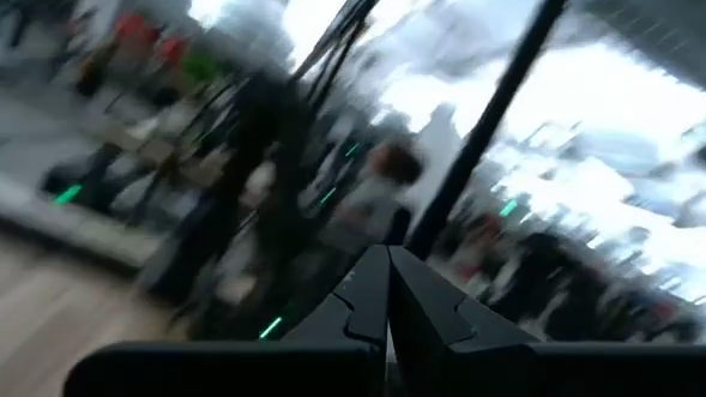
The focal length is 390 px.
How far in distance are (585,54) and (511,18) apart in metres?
0.61

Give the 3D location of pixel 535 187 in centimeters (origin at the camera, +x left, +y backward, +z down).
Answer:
(-149.7, -316.1, -8.8)

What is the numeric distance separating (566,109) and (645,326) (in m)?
1.77

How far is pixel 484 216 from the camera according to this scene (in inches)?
129.23

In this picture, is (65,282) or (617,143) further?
(617,143)

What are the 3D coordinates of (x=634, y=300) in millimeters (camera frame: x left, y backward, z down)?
(-2191, -2963, 794)

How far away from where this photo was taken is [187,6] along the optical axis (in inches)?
128.63

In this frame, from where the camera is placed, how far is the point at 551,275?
3.11 metres

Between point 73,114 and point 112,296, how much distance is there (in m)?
3.79

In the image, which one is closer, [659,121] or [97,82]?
[659,121]

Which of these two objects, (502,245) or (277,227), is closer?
(277,227)

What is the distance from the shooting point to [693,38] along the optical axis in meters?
2.27

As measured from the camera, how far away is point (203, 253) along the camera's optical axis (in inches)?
26.58

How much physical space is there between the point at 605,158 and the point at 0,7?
525.3 centimetres

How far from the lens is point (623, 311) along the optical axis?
2.96 meters

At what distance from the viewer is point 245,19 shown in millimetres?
3219

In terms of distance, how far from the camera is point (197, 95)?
339.1cm

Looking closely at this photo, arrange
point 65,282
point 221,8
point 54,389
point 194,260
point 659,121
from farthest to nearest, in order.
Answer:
1. point 221,8
2. point 659,121
3. point 194,260
4. point 65,282
5. point 54,389

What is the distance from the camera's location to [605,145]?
2983 millimetres

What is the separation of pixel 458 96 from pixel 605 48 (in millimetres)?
1068

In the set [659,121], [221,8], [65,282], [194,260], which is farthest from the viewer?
[221,8]

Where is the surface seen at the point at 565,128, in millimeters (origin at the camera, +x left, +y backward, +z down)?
(-1672, -3020, -548)

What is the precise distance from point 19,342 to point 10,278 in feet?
0.43
